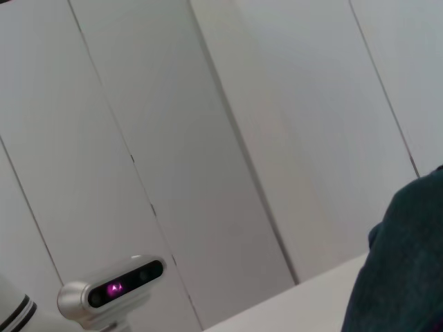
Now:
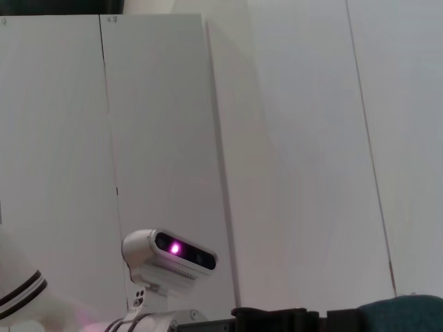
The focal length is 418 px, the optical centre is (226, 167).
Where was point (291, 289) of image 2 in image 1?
[322, 208]
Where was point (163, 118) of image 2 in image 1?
[155, 74]
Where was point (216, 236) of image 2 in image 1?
[239, 176]
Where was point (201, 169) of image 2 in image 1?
[207, 115]
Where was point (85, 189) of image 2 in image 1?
[101, 163]
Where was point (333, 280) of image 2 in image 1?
[359, 189]
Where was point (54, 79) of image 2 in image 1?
[37, 63]
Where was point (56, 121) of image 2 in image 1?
[53, 105]
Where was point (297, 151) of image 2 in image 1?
[294, 71]
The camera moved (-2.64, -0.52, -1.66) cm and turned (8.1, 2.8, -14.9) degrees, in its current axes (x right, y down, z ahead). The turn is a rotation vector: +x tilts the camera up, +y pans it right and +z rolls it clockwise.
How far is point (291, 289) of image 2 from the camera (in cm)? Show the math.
Match in image 1: (322, 208)
Lens distortion: small
With the camera's turn undone = (322, 208) rotated by (-8.1, -2.8, 14.9) degrees = (282, 289)
Disparity in x = 282 - 291 = -9 px, too small to triangulate
Estimated depth ≈ 101.8 cm
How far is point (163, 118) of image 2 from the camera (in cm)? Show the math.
Match in image 1: (155, 74)
Lens distortion: small
With the camera's turn undone = (155, 74) rotated by (-8.1, -2.8, 14.9) degrees = (154, 116)
Disparity in x = 154 - 163 = -9 px, too small to triangulate
Estimated depth ≈ 146.3 cm
